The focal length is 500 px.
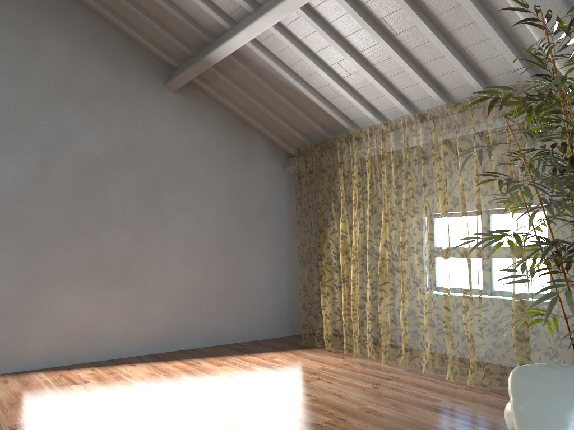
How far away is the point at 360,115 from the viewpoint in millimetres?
5659

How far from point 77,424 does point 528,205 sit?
327 centimetres

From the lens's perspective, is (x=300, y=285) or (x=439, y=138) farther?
(x=300, y=285)

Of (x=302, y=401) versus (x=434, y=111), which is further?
(x=434, y=111)

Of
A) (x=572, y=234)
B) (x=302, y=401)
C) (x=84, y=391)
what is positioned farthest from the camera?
(x=572, y=234)

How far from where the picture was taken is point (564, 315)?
262 centimetres

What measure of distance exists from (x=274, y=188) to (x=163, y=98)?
1942 mm

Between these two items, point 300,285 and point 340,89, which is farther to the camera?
point 300,285

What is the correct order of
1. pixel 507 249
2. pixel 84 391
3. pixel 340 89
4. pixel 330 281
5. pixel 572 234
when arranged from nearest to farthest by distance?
1. pixel 84 391
2. pixel 340 89
3. pixel 507 249
4. pixel 572 234
5. pixel 330 281

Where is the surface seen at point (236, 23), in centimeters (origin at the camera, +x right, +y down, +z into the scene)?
(-50, -192, 499)

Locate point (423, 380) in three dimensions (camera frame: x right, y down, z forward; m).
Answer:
(1.24, 1.51, 4.53)

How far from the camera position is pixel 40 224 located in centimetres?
524

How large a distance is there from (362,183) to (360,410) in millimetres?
12547

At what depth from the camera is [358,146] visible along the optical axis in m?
15.4

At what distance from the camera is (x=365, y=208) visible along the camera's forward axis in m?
15.3

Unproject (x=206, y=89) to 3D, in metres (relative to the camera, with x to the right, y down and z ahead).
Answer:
(-1.02, -1.58, 6.26)

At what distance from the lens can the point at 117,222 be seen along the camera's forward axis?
18.7 feet

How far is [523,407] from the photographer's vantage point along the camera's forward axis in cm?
164

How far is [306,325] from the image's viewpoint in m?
16.9

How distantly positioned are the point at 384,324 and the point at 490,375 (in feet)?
34.4

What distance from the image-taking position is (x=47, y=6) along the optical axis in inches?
213

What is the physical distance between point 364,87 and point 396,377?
114 inches

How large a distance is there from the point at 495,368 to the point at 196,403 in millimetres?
9513
